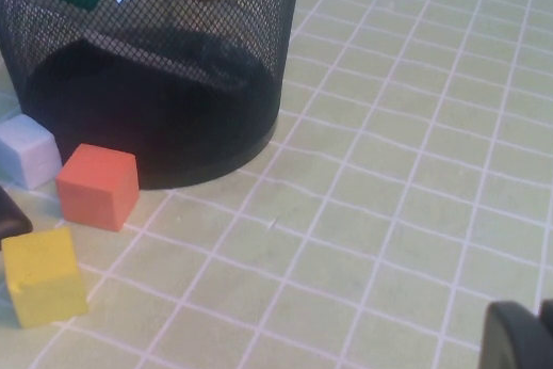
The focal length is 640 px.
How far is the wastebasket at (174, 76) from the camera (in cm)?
40.1
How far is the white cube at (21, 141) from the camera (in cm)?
38.6
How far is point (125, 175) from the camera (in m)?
0.388
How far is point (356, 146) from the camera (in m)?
0.478
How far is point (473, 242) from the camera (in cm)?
44.0
